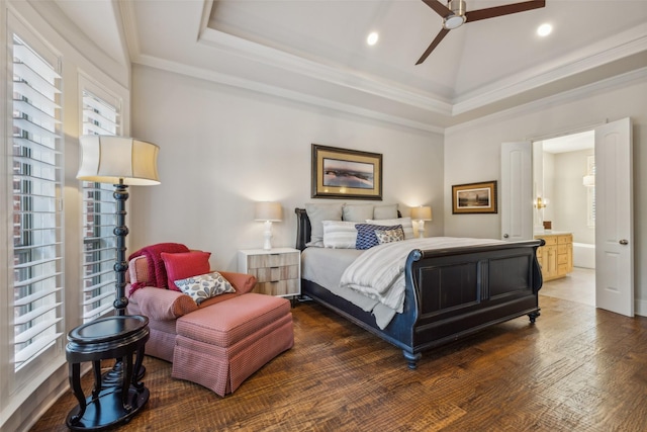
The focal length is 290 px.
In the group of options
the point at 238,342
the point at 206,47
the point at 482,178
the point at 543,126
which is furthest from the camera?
the point at 482,178

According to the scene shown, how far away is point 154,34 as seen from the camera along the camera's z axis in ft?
9.23

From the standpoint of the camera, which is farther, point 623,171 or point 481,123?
point 481,123

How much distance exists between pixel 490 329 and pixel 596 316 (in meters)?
1.51

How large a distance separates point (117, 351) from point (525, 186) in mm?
5181

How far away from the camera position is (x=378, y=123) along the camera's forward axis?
4934 mm

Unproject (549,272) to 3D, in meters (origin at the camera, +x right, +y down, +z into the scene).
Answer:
(4.14, 1.04, 5.36)

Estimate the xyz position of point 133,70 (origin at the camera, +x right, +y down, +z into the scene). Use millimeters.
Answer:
(-2054, -1577, 3172)

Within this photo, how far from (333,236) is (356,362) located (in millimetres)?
1681

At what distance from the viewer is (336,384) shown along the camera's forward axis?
2.00 meters

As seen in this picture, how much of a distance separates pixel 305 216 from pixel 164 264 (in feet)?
6.56

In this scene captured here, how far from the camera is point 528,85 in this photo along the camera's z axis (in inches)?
157

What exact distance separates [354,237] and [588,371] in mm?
2385

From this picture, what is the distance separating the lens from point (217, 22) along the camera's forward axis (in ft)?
9.87

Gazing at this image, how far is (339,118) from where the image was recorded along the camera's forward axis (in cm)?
453

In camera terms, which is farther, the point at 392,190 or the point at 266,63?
the point at 392,190

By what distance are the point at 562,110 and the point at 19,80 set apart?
5688 mm

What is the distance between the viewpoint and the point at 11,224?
57.5 inches

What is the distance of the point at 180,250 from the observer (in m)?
2.80

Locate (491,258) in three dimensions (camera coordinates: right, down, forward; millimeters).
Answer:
(1588, 401, 2762)

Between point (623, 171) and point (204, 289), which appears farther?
point (623, 171)

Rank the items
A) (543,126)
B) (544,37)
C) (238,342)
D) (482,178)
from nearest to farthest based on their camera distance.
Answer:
(238,342) < (544,37) < (543,126) < (482,178)

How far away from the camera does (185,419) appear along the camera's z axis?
5.44 feet
